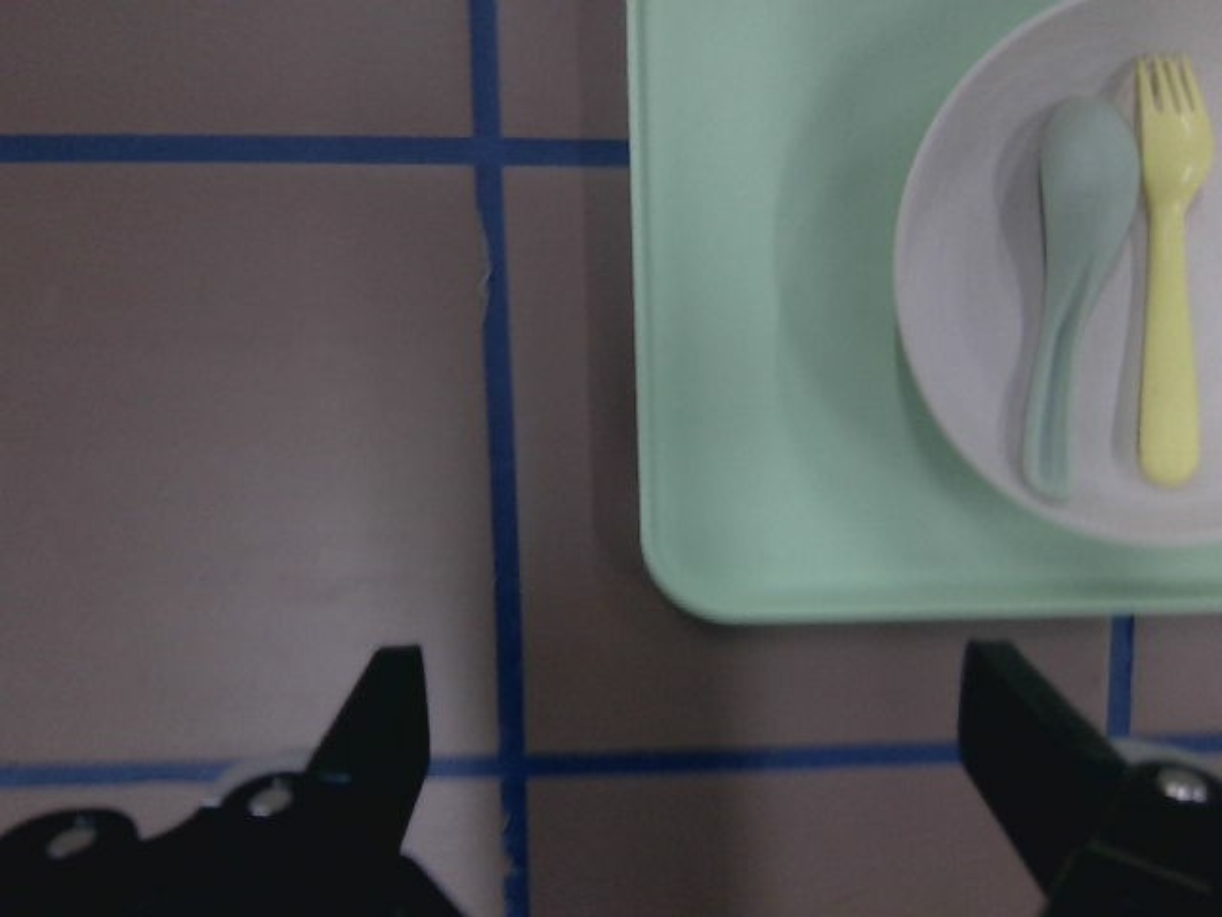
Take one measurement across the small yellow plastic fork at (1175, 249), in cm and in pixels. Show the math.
True size ≈ 15.4 cm
Opposite edges: (1174, 58), (1177, 484)
Apparent size = √((1177 − 1174)² + (484 − 58)²) = 426 px
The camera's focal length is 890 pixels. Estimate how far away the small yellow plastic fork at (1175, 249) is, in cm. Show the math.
Depth = focal length × true size ÷ apparent size = 890 × 15.4 ÷ 426 = 32.2 cm
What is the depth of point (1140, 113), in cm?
32.4
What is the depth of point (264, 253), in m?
0.324
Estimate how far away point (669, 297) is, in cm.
32.9
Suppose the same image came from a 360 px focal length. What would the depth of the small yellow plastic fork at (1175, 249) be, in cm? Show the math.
Depth = focal length × true size ÷ apparent size = 360 × 15.4 ÷ 426 = 13.0 cm
